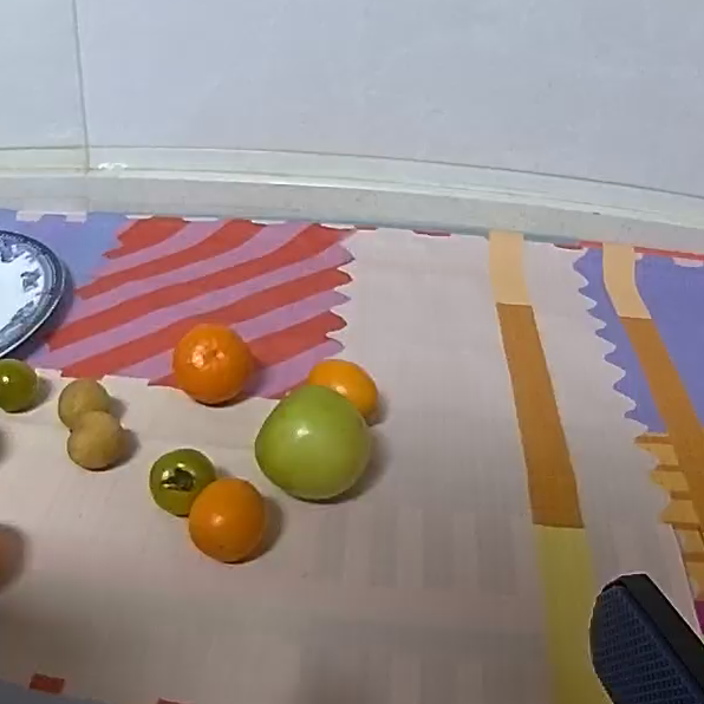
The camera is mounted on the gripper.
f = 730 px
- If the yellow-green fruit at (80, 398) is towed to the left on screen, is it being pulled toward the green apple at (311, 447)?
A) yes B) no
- B)
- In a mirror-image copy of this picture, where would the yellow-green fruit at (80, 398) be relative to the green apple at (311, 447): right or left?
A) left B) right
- B)
